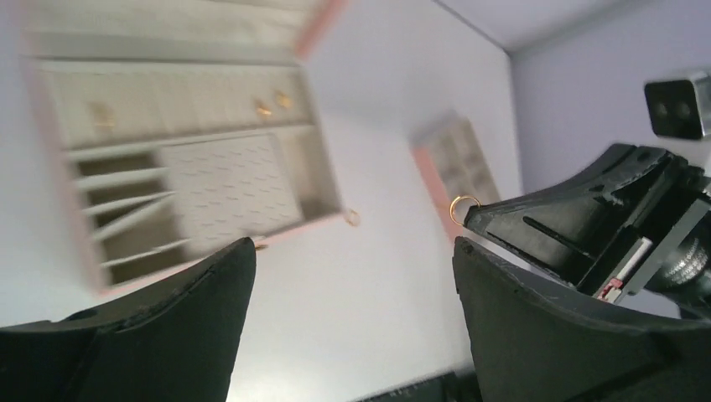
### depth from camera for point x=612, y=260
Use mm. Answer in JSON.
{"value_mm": 219}

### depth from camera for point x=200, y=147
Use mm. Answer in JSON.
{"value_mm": 312}

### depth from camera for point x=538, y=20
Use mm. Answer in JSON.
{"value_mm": 809}

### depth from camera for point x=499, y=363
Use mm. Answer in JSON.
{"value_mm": 101}

